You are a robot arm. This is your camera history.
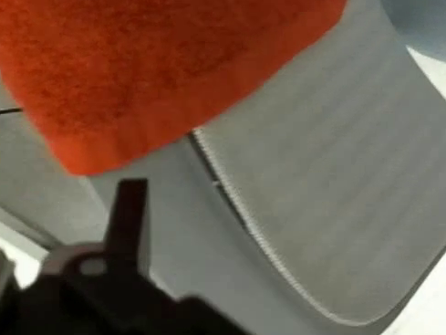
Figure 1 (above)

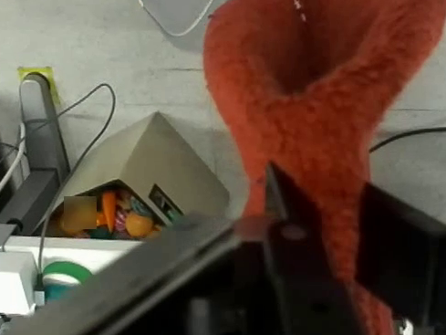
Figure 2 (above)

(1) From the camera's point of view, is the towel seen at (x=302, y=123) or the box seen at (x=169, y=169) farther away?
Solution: box
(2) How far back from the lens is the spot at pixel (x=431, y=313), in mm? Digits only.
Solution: 136
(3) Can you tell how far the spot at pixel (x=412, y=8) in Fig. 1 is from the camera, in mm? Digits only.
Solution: 645
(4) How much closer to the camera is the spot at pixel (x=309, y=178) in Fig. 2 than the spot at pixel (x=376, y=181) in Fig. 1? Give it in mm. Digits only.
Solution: 243
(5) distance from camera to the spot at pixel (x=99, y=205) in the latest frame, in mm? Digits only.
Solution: 1413
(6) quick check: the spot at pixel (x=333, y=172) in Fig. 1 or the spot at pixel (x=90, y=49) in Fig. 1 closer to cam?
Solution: spot at pixel (x=90, y=49) in Fig. 1
